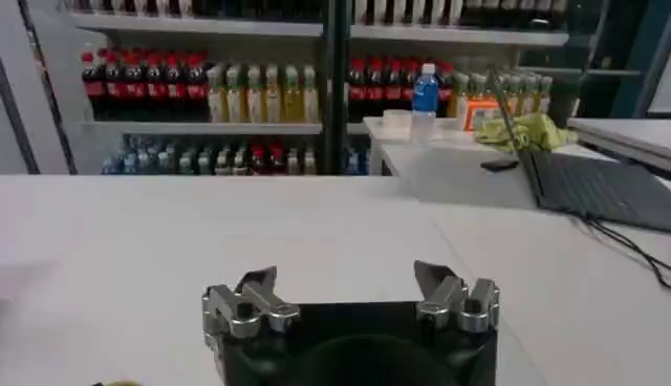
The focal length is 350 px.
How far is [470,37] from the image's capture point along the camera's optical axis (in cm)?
133.5

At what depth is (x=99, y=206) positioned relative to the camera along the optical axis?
0.55 metres

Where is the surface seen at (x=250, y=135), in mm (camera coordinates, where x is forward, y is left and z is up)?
(1551, 400, 284)

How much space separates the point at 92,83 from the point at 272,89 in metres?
0.65

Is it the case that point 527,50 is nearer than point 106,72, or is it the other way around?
point 106,72

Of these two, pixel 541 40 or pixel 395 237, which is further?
pixel 541 40

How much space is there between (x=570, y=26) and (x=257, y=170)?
1393 millimetres

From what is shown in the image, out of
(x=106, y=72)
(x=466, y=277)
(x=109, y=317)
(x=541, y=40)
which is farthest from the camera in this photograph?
(x=541, y=40)

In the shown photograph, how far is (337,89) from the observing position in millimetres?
1234

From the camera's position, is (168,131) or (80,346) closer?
(80,346)

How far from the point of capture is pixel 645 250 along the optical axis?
487 millimetres

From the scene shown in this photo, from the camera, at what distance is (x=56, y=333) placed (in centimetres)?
31.8

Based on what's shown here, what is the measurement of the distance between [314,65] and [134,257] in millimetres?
1315

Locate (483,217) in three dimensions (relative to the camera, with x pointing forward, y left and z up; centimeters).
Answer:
(56.6, -23.6, -3.0)

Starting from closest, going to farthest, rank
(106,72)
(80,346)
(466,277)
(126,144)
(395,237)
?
(80,346)
(466,277)
(395,237)
(106,72)
(126,144)

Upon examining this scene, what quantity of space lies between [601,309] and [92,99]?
5.200 ft

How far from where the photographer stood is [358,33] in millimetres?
1255

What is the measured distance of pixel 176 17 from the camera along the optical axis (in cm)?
122.0

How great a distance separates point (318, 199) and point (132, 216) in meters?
0.29

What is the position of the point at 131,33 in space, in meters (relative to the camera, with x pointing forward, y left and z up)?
(1.459, 0.884, 0.706)

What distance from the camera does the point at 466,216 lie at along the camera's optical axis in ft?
1.86

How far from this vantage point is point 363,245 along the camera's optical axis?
18.69 inches

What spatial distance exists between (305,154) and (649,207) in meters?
1.15
